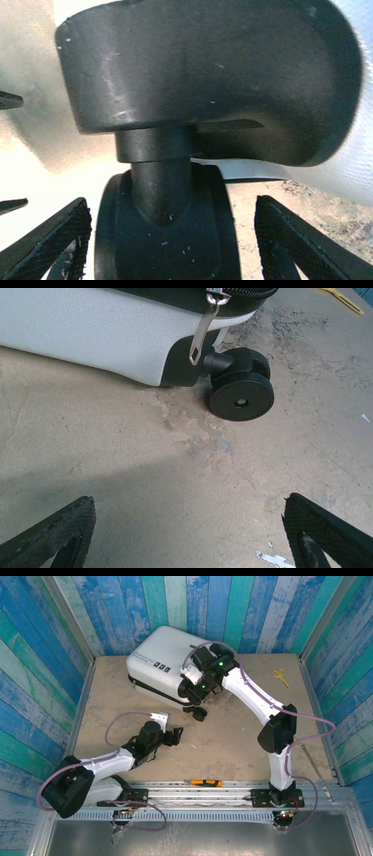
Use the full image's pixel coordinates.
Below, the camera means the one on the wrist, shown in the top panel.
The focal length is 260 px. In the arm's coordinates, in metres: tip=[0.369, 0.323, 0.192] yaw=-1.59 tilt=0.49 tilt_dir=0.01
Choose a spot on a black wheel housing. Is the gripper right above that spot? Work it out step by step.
Black wheel housing: pixel (208, 66)
Where the gripper would land: (172, 209)
Gap right in the picture ≈ 0.009 m
Gap up in the picture ≈ 0.044 m
Picture right, in the arm's axes = (cos(yaw), sin(yaw)) = (cos(-1.59), sin(-1.59)) = (-0.019, -1.000)
Picture up, in the arm's axes = (-sin(yaw), cos(yaw)) = (1.000, -0.019)
Move = gap right × picture right + gap up × picture up = 0.009 × (-0.019, -1.000) + 0.044 × (1.000, -0.019) = (0.044, -0.010) m
Target = tip + move = (0.369, 0.323) + (0.044, -0.010) = (0.413, 0.313) m
Distance to move = √(0.044² + (-0.010)²) = 0.045 m
Lined up (within 0.02 m)? 0.045 ≥ 0.02, so no
